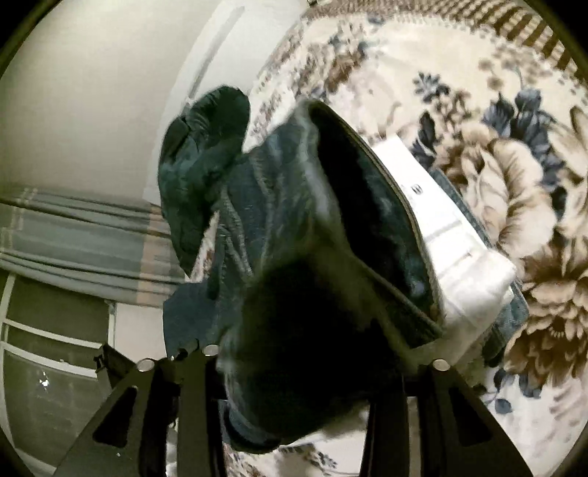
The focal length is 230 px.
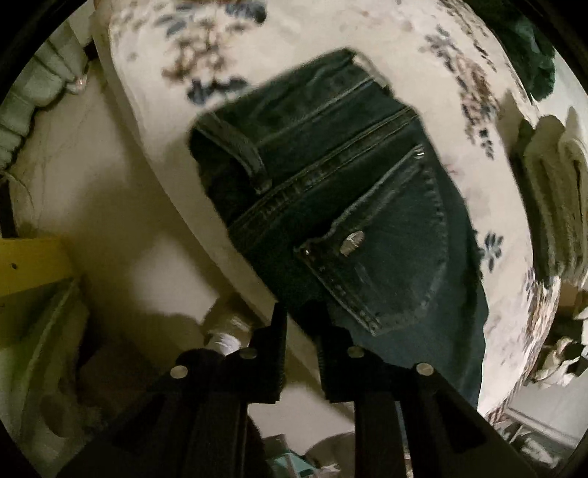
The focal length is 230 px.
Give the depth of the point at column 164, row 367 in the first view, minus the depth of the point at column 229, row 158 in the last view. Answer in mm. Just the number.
-55
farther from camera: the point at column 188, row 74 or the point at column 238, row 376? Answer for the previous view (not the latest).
point at column 188, row 74
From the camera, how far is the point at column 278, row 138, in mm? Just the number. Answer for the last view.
127
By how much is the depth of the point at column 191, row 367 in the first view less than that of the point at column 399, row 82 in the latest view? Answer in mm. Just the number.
148
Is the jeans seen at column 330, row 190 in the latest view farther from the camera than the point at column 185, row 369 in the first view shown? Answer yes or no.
yes
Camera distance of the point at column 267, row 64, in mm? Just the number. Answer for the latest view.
191
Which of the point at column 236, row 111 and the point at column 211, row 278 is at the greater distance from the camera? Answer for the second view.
point at column 211, row 278
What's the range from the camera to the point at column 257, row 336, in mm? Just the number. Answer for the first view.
67
